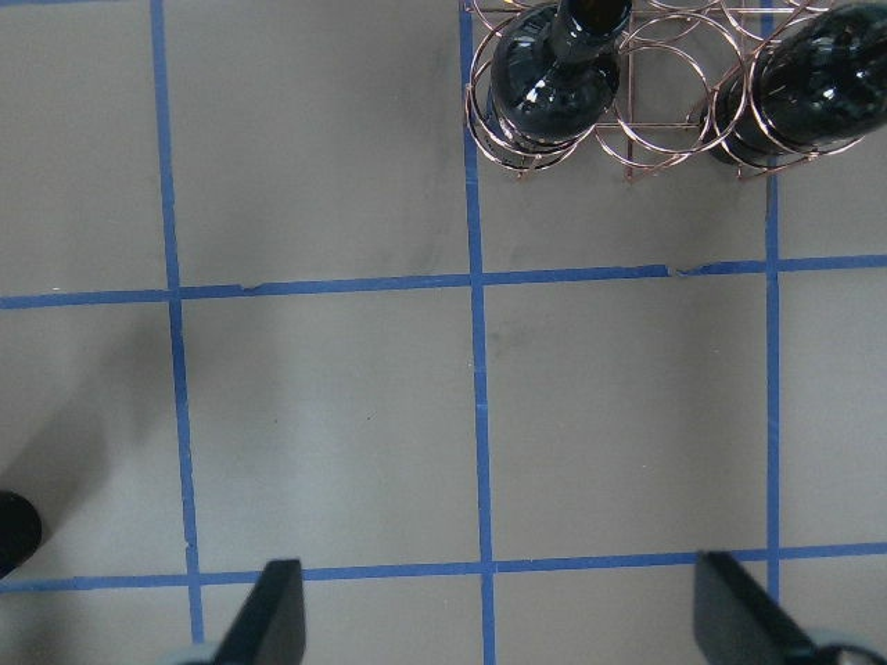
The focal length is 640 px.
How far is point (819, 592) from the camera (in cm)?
53.3
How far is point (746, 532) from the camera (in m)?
0.529
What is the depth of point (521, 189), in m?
0.509
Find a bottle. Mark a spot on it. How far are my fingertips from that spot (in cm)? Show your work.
Where the fingertips would meet: pixel (495, 569), depth ≈ 16.0 cm
Bottle: pixel (556, 68), depth ≈ 31.7 cm
Ahead = object depth − fingertip depth = 31.7 − 16.0 = 15.7 cm
Right of the fingertips ≈ 4.1 cm
Down from the fingertips ≈ -18.9 cm
Total distance = √(ahead² + right² + down²) = √(15.7² + 4.1² + (-18.9)²) = 24.9 cm
